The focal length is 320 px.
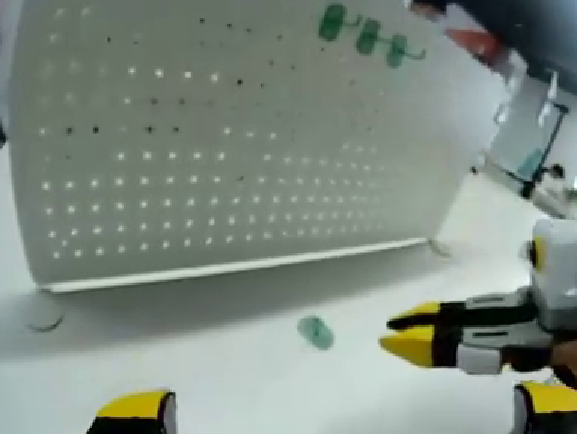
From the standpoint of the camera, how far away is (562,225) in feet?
0.502

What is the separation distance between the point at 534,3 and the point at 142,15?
3.902m

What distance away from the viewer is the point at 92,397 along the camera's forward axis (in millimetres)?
207

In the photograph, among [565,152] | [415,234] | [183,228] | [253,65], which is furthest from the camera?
[565,152]

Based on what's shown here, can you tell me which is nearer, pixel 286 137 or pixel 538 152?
pixel 286 137

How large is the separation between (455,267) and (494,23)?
424.7 cm

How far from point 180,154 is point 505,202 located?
4.850 ft

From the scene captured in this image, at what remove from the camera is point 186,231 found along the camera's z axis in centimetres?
34.4

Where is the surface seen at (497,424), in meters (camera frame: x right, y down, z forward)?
(0.231, 0.238, 0.250)

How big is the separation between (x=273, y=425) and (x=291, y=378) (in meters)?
0.057

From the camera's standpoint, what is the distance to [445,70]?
1.287 ft

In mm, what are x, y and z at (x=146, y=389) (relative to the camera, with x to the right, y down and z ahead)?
(-131, 145, 233)

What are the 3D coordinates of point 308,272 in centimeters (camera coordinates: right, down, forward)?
(2.7, 7.7, 44.5)

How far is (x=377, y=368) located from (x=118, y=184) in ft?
1.079

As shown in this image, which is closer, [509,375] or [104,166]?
[104,166]

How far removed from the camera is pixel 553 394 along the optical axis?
0.067 metres

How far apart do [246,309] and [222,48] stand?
272 mm

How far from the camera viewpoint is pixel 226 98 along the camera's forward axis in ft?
0.942

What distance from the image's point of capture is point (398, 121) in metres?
0.408

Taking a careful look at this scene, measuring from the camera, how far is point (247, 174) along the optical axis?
34.5 cm

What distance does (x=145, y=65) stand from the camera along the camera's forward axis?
233 mm

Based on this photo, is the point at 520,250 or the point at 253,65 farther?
the point at 520,250

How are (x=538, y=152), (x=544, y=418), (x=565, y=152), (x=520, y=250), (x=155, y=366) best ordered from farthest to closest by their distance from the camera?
(x=565, y=152) > (x=538, y=152) > (x=520, y=250) > (x=155, y=366) > (x=544, y=418)
